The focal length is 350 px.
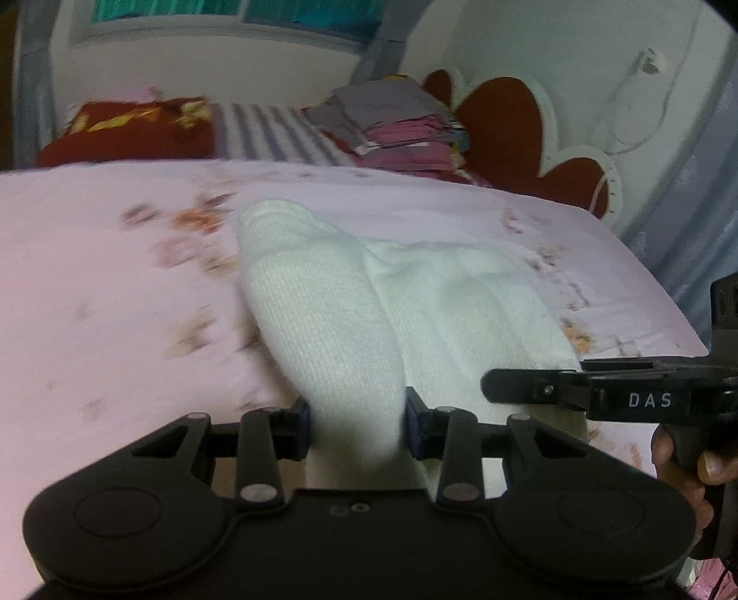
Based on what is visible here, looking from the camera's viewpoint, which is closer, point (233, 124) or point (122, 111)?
point (122, 111)

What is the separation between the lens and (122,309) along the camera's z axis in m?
0.23

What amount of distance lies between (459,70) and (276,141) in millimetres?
1172

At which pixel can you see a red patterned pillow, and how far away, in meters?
[134, 129], 0.795 meters

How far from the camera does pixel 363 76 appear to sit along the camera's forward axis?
5.170 feet

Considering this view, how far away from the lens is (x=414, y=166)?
1.32 metres

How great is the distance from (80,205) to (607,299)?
0.86 m

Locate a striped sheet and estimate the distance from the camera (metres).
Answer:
[272, 134], 1.245 metres

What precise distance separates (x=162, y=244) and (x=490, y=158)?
1542 millimetres

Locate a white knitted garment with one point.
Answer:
(332,323)

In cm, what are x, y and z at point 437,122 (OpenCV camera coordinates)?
(32.1, -85.4, 133.6)

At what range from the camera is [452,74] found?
1.53m

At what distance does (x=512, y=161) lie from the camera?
52.96 inches

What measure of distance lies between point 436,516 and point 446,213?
1.758ft

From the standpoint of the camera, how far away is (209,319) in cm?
26.0

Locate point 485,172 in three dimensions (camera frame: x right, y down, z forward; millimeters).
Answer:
(575, -678, 1472)

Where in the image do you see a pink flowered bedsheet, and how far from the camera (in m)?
(92,286), 0.232 m

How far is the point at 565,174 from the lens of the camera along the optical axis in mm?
1135

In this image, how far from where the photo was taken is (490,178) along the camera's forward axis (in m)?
1.46

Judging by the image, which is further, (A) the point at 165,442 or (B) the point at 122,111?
(B) the point at 122,111

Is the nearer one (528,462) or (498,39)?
(528,462)
